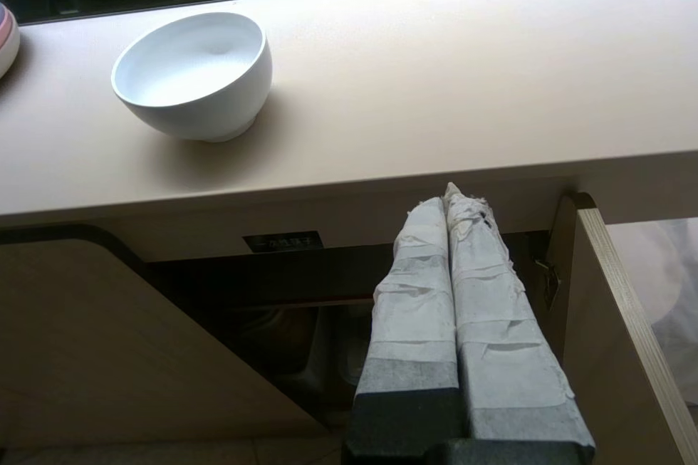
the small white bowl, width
approx. 0.117 m

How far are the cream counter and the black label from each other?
approx. 0.255 m

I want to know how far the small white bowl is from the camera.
approx. 0.388 m

